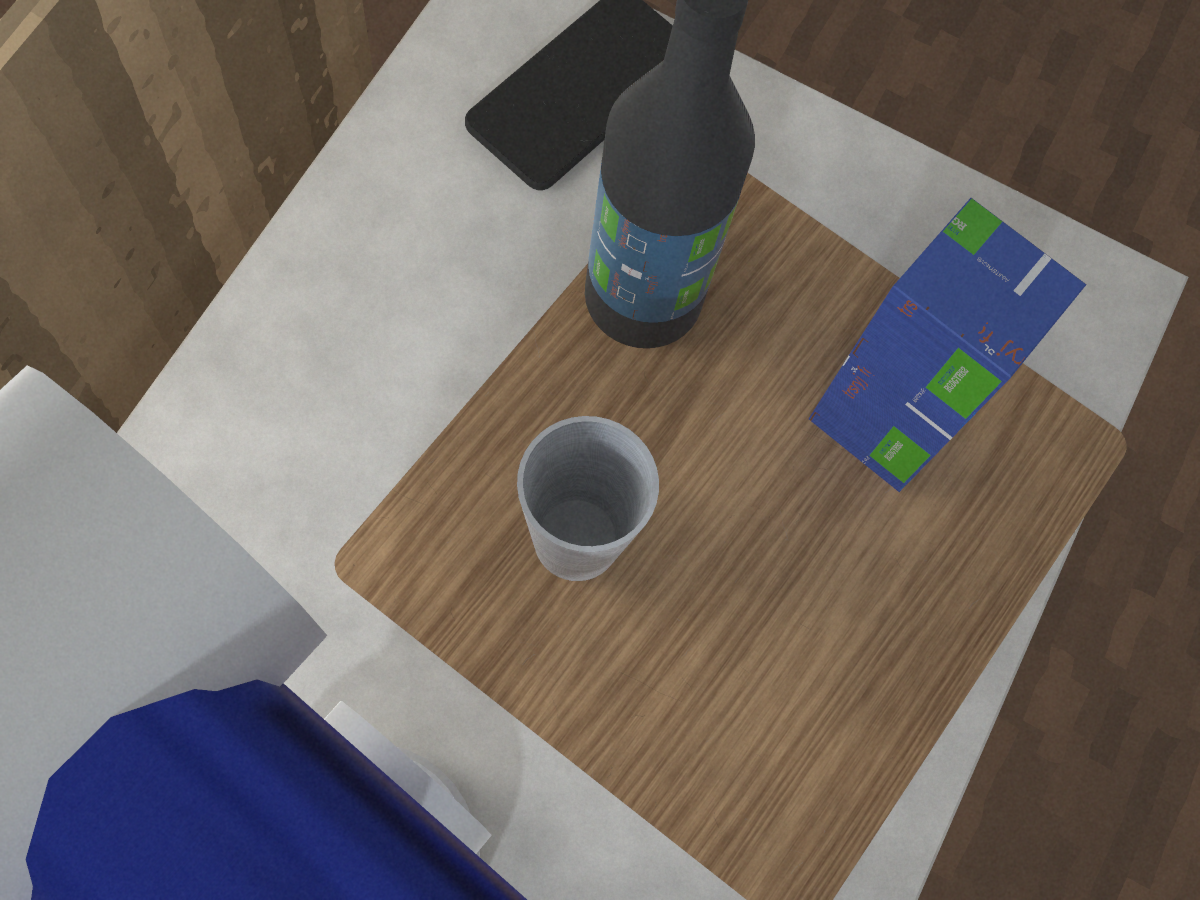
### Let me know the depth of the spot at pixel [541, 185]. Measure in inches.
About 33.9 inches

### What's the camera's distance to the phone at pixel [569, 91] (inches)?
About 34.8 inches

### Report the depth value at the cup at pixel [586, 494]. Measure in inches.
About 31.0 inches

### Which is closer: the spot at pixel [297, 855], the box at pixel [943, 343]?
The spot at pixel [297, 855]

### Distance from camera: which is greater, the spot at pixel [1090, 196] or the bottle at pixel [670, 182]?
The spot at pixel [1090, 196]

